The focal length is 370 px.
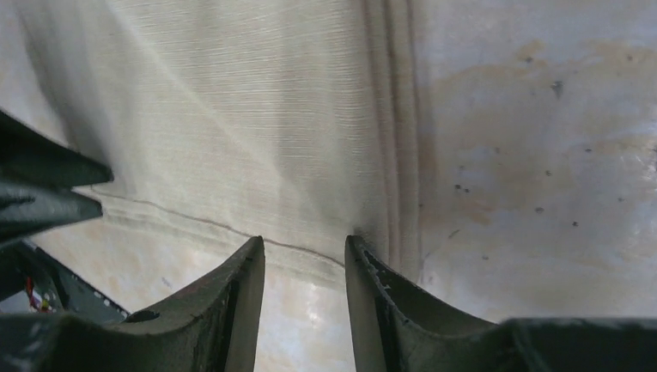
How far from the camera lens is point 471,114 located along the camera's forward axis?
116 mm

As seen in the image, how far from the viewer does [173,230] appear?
0.773ft

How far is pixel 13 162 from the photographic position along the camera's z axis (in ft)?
0.725

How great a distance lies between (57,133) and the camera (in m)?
0.276

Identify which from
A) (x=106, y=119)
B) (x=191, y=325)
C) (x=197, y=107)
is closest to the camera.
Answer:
(x=191, y=325)

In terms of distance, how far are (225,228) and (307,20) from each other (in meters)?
0.120

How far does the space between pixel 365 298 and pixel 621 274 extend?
0.260 feet

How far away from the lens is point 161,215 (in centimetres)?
23.6

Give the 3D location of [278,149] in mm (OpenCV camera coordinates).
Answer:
(-22, -16, 161)

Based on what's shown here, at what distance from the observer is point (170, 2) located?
16.3 centimetres

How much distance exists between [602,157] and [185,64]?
0.541 feet

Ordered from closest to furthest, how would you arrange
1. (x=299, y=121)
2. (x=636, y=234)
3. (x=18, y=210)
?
1. (x=636, y=234)
2. (x=299, y=121)
3. (x=18, y=210)

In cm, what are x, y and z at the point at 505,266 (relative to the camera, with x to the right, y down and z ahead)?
(6.1, 2.8, 13.0)

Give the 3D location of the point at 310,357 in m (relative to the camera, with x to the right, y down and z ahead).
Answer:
(-0.011, 0.100, 0.213)

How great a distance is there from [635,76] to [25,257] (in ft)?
1.863

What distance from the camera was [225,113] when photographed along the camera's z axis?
0.170 metres

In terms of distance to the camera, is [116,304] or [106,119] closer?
[106,119]

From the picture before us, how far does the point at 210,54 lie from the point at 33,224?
15.5 centimetres

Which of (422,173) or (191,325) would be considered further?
(422,173)

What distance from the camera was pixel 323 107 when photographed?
0.142 metres

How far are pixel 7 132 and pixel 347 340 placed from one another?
0.229 m

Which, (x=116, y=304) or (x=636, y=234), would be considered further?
(x=116, y=304)

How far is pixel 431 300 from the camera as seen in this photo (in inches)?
3.40
